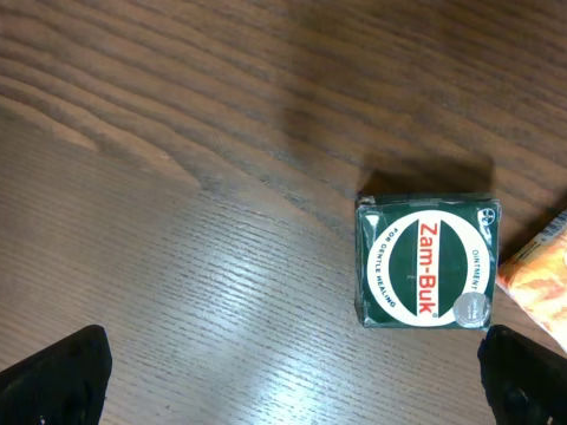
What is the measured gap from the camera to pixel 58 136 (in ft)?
0.693

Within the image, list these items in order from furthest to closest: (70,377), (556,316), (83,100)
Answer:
(83,100) > (556,316) > (70,377)

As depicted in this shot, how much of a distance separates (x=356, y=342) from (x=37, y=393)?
6.60 inches

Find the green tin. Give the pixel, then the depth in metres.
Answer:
[428, 275], 0.174 metres

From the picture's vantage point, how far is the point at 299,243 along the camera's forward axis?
205 mm

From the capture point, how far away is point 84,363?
0.089 m

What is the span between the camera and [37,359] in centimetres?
7.7

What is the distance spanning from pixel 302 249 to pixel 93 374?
5.03 inches

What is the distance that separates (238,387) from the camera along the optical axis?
227mm

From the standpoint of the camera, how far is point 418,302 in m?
0.177

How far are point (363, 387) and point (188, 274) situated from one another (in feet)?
0.389

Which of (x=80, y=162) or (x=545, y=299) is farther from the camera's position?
(x=80, y=162)

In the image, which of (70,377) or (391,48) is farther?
(391,48)

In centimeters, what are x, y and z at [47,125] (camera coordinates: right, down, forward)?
(-12.9, -4.7, 21.1)

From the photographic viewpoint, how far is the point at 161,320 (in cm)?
22.5

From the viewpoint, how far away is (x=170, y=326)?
225 mm

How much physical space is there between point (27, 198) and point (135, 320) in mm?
93

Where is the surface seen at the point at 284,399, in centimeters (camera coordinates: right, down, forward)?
(0.0, 11.0, 22.5)
